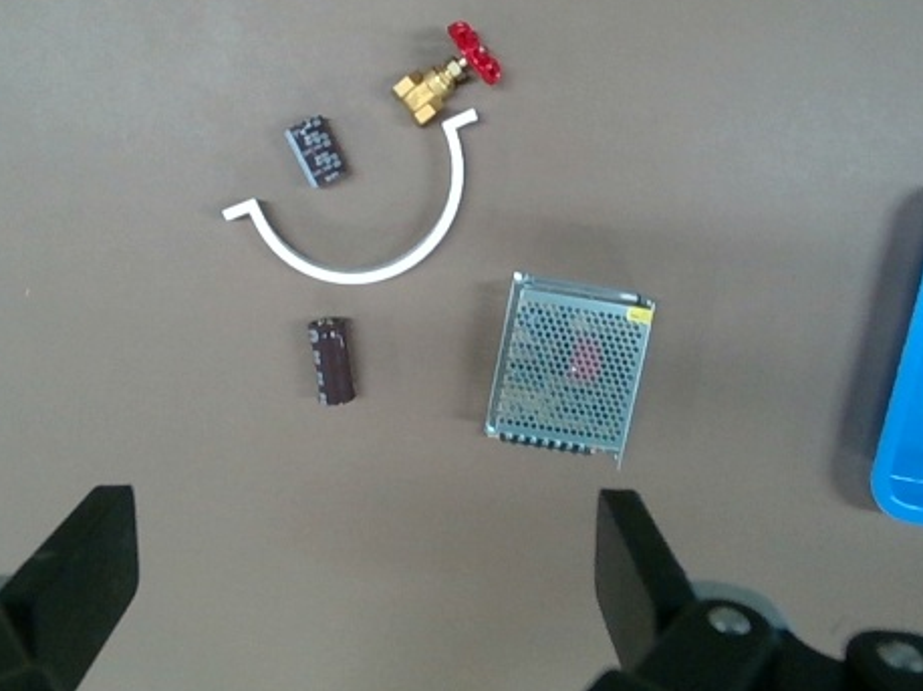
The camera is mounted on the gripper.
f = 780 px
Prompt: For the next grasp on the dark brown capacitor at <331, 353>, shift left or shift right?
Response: left

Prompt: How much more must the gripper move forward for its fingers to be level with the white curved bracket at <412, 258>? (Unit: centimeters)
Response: 41.3 centimeters

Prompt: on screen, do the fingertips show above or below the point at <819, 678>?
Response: above

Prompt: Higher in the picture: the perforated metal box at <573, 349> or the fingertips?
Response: the perforated metal box at <573, 349>

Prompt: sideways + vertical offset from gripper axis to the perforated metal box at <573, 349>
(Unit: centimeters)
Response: right: 12.5 centimeters; down: 5.6 centimeters

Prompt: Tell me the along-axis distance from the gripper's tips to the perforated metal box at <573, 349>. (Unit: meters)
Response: 0.404 meters

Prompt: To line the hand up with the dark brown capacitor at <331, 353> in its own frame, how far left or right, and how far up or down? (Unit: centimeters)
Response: left: 5.3 centimeters; down: 6.2 centimeters

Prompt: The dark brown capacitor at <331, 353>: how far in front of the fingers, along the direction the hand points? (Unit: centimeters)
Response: 41.7 centimeters

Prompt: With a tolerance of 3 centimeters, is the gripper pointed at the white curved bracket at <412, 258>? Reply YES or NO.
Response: YES

